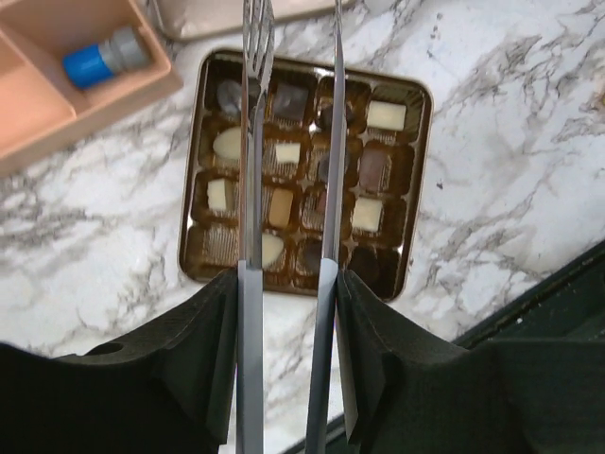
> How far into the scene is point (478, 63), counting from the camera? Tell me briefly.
The estimated depth of point (478, 63) from the camera is 34.9 cm.
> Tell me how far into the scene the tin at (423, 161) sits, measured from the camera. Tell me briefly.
Seen from the camera, the tin at (423, 161) lies at a depth of 29.4 cm.
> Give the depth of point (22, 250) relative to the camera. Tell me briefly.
The range from the camera to point (22, 250) is 33.0 cm.
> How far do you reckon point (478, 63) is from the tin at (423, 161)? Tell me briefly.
A straight line from point (478, 63) to the tin at (423, 161) would be 13.7 cm long.
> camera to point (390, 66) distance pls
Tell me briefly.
The distance between the lens and point (390, 66) is 34.3 cm.
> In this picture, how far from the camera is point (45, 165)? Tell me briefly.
From the viewpoint of this photo, point (45, 165) is 32.5 cm away.
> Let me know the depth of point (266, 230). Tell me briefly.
Along the camera's viewing axis, point (266, 230) is 31.3 cm out.
